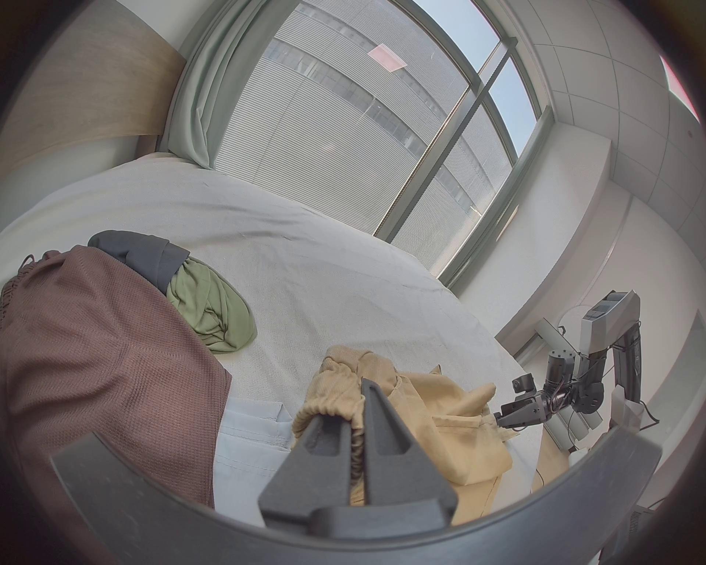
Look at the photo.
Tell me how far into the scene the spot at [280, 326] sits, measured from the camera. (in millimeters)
Roughly 276 mm.
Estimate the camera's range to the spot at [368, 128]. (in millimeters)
Close to 1045 mm.
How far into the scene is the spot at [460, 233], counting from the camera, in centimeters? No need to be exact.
185 cm, roughly.
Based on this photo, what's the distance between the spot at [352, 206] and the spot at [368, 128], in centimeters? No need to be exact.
It comes to 56 cm.
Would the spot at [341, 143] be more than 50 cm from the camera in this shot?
yes
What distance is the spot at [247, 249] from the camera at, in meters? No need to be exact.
Around 0.38 m.
